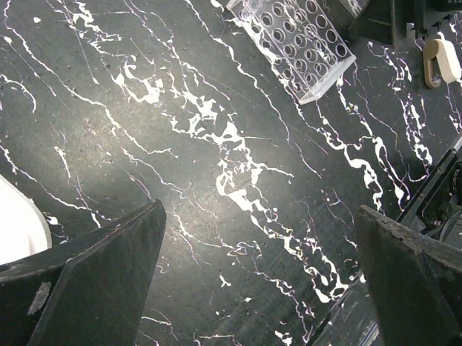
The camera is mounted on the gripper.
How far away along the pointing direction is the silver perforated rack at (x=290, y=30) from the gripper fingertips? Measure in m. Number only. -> 0.274
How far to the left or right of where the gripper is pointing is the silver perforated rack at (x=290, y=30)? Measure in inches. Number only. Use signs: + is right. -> 1.4
